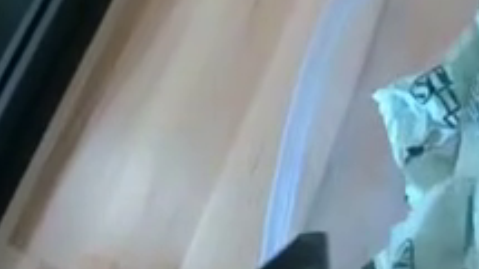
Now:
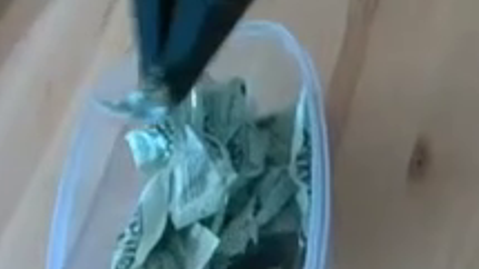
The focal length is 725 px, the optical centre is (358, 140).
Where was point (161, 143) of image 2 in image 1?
[435, 110]
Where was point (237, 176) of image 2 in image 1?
out of view
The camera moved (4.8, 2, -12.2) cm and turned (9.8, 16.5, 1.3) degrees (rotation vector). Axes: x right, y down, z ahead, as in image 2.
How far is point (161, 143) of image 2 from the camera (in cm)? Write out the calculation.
Match in image 1: (435, 110)
Lens distortion: small
Corrected for the turn = (435, 110) rotated by (-9.8, -16.5, -1.3) degrees = (224, 236)
Shift in y = 236 − 143 = 93 px
Pixels from centre = 236 − 140 = 96 px
Depth = (focal length × move down − pixels from centre × move ahead) / shift = (725 × 2 − 96 × (-12.2)) / 93 = (1450 − (-1171.2)) / 93 = 2621.2 / 93 = 28.2 cm
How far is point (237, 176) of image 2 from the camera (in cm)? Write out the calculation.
Match in image 1: out of view, so can't triangulate
Depth by eye ≈ 25.4 cm
